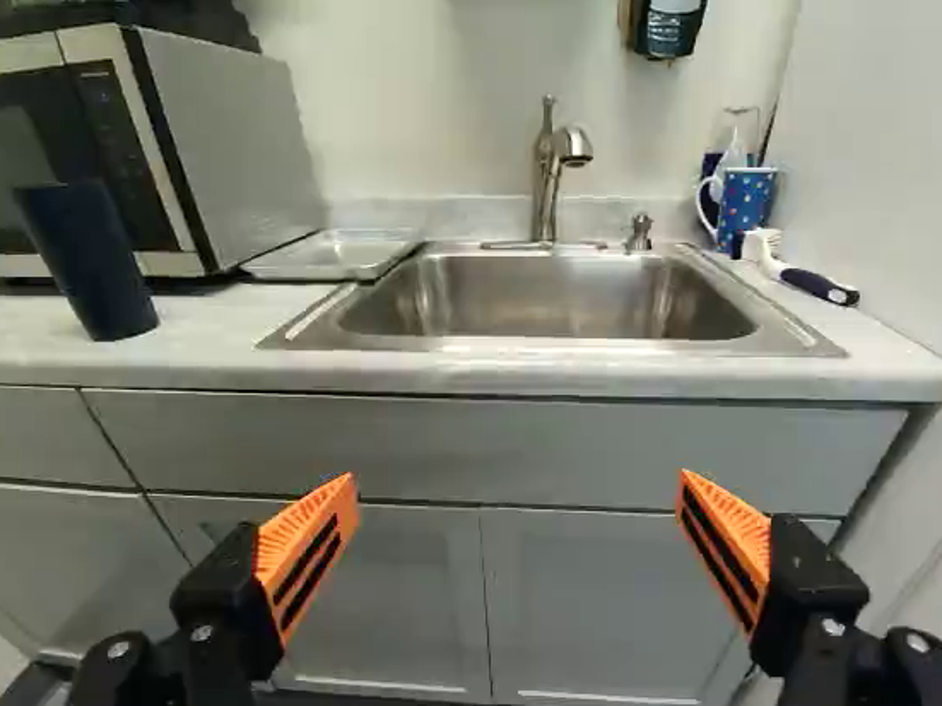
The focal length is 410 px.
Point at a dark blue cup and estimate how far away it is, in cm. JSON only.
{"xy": [91, 260], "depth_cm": 41.1}
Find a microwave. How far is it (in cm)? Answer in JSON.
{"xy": [231, 156], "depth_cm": 58.0}
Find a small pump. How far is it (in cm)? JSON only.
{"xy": [636, 233], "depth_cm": 76.3}
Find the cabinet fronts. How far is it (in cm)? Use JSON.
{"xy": [592, 599], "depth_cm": 52.6}
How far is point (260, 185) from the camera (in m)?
0.645
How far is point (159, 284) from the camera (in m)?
0.605
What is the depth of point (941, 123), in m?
0.387
